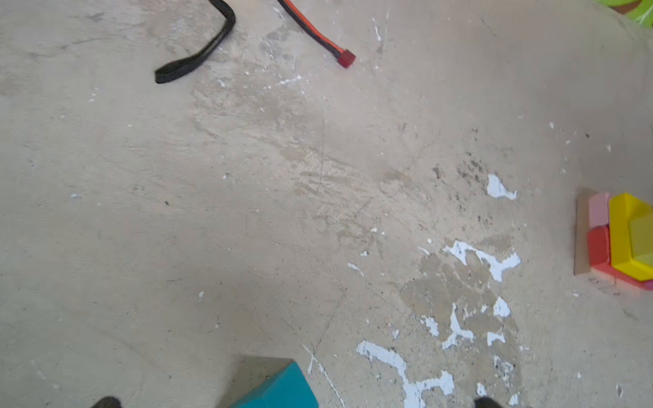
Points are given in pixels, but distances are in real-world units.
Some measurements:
What is the direct line distance between the point at column 321, row 327 and the point at column 573, row 144? A rough figure will do.
approximately 318 mm
Estimate how far the point at column 508, row 227 lies from the point at column 570, row 54 in the physical scene. A rough figure will do.
approximately 250 mm
I'd like to know the distance between the point at column 442, row 137 and the point at column 168, row 182. A rough figure will do.
approximately 231 mm
Estimate the distance between the camera and the point at column 321, row 327. A rough figure will do.
approximately 226 mm
Does the point at column 573, row 144 sit beyond the 200 mm mark from the camera?
yes
